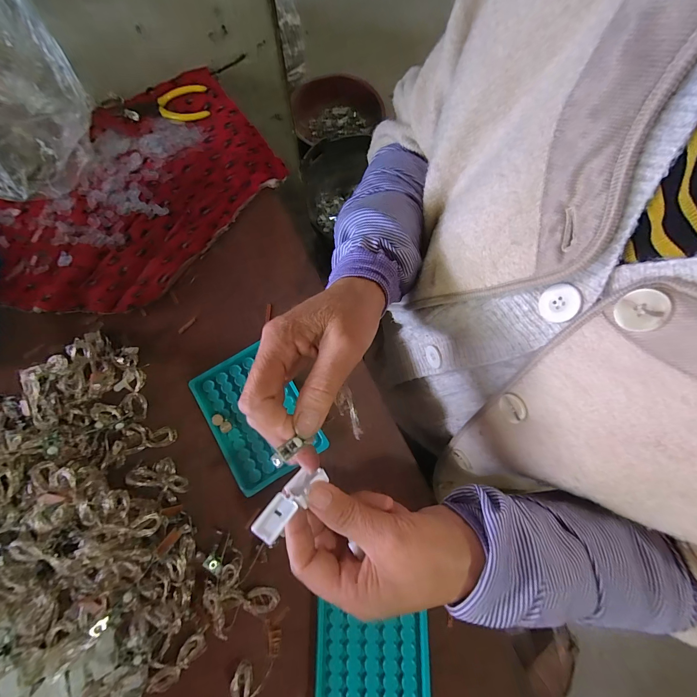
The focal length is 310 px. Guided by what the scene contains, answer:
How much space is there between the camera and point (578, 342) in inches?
7.59

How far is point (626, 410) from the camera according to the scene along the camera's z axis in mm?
179

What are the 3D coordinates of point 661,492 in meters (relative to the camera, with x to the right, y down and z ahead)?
(0.180, 0.083, 0.180)

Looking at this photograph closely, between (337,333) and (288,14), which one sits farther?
(288,14)

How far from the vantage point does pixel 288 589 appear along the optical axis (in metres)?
0.29

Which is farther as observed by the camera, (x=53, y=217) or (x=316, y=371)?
(x=53, y=217)

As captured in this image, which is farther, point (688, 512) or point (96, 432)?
point (96, 432)

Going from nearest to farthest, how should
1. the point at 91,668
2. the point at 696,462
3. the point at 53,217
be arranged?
the point at 696,462 → the point at 91,668 → the point at 53,217

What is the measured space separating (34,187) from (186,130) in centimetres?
18.9

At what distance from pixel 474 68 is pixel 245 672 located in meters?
0.50

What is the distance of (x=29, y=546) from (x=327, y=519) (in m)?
0.25

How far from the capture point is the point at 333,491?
211 mm

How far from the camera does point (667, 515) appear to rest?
0.619ft

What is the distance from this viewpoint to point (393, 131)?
1.050ft

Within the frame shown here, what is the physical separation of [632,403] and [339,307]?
178 millimetres

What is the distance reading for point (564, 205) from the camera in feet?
0.60

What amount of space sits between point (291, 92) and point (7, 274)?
1405 millimetres

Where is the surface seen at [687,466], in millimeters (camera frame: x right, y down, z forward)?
(176, 61, 163)

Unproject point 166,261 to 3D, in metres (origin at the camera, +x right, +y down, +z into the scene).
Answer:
(-0.208, -0.099, 0.356)

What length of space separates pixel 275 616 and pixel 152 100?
2.019 ft

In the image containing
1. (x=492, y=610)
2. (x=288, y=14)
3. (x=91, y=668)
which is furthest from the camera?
(x=288, y=14)

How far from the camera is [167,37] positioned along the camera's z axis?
1.278 ft

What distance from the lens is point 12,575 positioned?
10.47 inches
